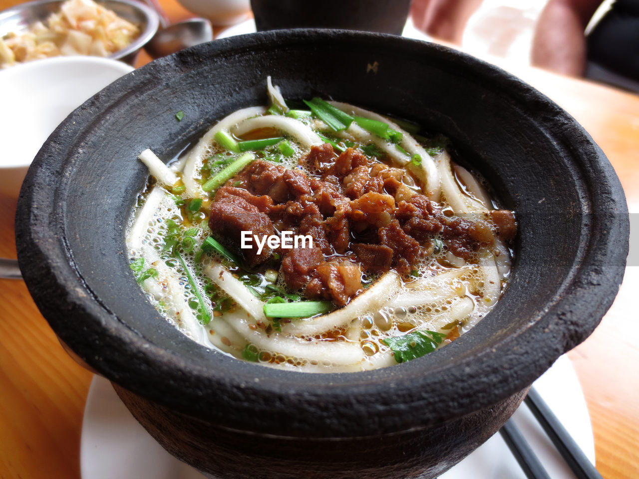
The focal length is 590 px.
Calculate the distance from the thick white noodle at 296,343 to the chopped green onion at 196,292.
[A] 6.0 centimetres
[B] 9.3 centimetres
[C] 3.9 centimetres
[D] 2.5 centimetres
Answer: C
Tell which is farther away: the point at 307,135 or the thick white noodle at 296,343.
[A] the thick white noodle at 296,343
[B] the point at 307,135
Answer: B
Could you estimate how far the chopped green onion at 196,292 is from the camera?
[A] 19.7 centimetres
[B] 41.3 centimetres
[C] 9.4 centimetres
Answer: A
What depth does the camera see the point at 167,293 at?
[A] 19.0 centimetres
[B] 36.5 centimetres
Answer: A
Let me check the distance from the point at 190,400 to the point at 210,324.
[A] 5.1 centimetres
[B] 15.8 centimetres
[C] 27.9 centimetres
[D] 9.0 centimetres
Answer: A
Tell me the distance from the camera to the point at 210,324.
[A] 8.9 centimetres
[B] 4.2 centimetres
[C] 19.0 centimetres
Answer: C
Compute the norm of the vector from the point at 167,293 to the point at 307,135.
[A] 8.9 centimetres
[B] 48.8 centimetres
[C] 27.7 centimetres
[D] 15.7 centimetres
Answer: A
i need the depth for the point at 190,400
[A] 7.1 centimetres
[B] 27.8 centimetres
[C] 14.1 centimetres
Answer: C
